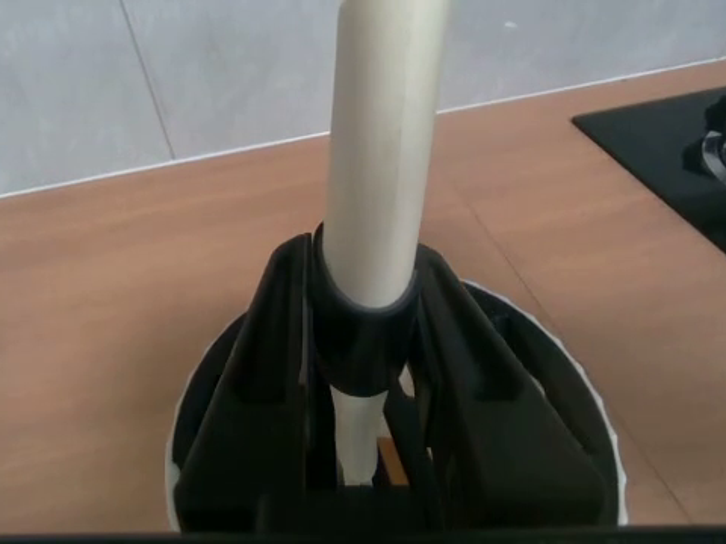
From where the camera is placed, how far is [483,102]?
2.265ft

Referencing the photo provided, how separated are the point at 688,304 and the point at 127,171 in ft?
2.04

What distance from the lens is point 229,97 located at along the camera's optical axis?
22.26 inches

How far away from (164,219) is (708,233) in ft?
1.91

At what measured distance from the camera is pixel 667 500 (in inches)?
14.14

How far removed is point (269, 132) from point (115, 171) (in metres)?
0.20

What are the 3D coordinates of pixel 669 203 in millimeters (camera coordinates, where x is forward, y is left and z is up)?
(577, -342, 77)

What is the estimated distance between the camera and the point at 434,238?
1.709ft

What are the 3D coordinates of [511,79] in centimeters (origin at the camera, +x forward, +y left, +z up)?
(67.9, -19.9, 26.0)

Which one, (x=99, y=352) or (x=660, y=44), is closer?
(x=99, y=352)

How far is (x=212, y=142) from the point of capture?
0.60 meters

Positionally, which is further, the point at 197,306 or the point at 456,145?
the point at 456,145

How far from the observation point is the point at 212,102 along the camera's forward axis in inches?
22.19

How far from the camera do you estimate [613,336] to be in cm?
45.3

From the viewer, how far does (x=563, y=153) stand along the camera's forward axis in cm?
63.6

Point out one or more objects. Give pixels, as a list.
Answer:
- cream handle [383,136]

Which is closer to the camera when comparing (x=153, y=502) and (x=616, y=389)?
(x=153, y=502)

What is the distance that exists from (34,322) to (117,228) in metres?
0.13
